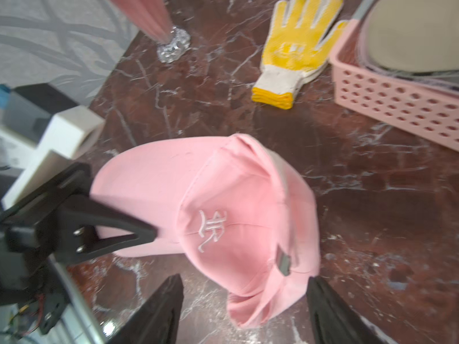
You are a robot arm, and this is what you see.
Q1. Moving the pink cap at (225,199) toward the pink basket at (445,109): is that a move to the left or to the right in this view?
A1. right

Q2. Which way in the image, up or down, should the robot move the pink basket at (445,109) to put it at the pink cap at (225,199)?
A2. down

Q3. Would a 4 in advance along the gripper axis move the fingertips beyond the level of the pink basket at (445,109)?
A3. no

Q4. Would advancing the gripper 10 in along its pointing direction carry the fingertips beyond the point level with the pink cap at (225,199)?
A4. yes

